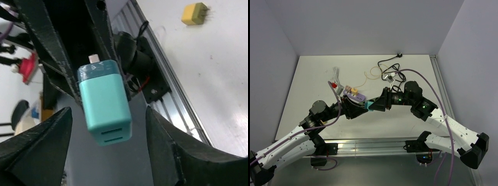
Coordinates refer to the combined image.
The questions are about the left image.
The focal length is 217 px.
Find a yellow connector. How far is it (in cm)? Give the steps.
Pixel: (195, 13)
Endpoints: (182, 14), (206, 14)
Size in the image = 206 − 182 = 24 px
Physical size ≈ 5.2 cm
Depth = focal length × physical size ÷ size in the image = 217 × 5.2 ÷ 24 = 47.0 cm
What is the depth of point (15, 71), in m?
1.383
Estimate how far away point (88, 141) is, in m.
0.705
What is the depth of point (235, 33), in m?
0.409
